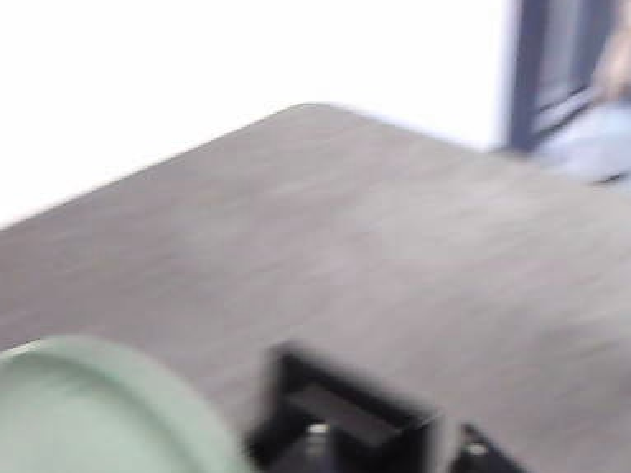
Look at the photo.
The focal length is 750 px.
**How far does the camera sit from the green plate at (x=61, y=462)?**
34.3 centimeters

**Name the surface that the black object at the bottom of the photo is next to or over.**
a grey tabletop

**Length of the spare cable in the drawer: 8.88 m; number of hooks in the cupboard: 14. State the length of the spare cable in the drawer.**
8.88 m

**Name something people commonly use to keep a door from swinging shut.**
a doorstop

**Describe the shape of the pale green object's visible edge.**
Its visible edge is curved, like part of a circle.

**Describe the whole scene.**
A blurry view shows a grey tabletop with a rounded corner against a bright white background. A pale green rounded object is at the lower left, and dark gripper-like parts are at the bottom. Something dark-framed and out of focus appears at the upper right.

